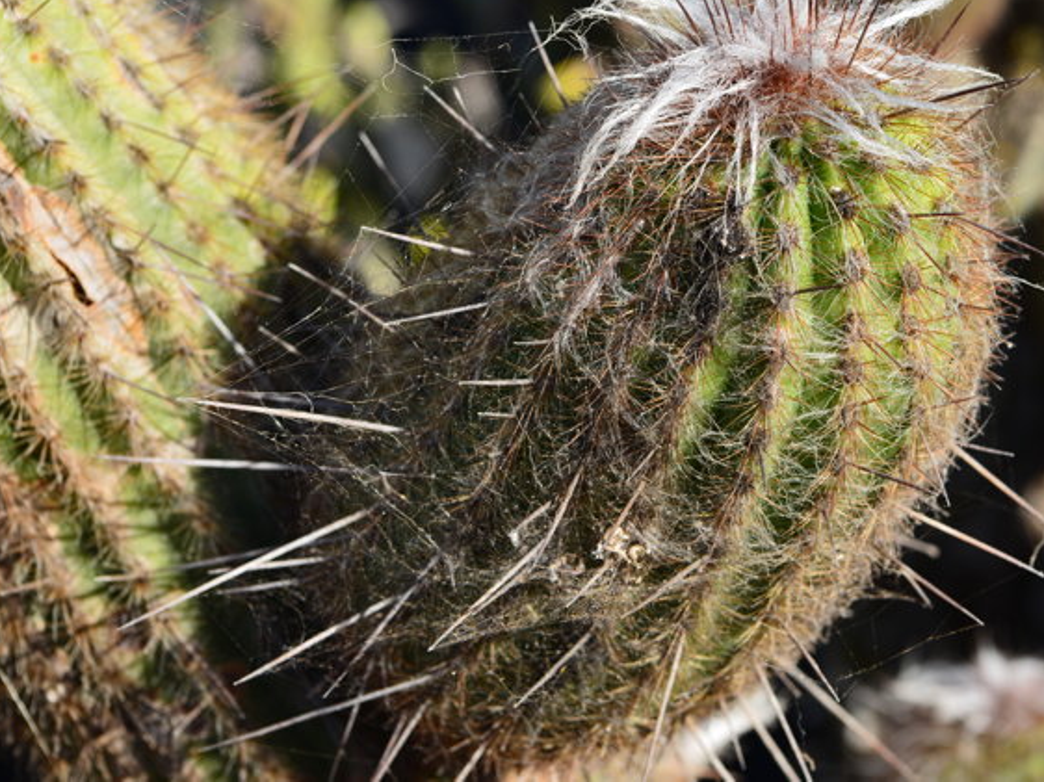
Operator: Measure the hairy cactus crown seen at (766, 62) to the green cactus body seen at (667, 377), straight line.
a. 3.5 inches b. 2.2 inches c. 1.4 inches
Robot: b
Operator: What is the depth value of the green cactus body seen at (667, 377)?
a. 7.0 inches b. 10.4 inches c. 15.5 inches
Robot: c
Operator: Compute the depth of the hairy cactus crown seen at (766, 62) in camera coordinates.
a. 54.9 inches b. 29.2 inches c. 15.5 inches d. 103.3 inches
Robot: c
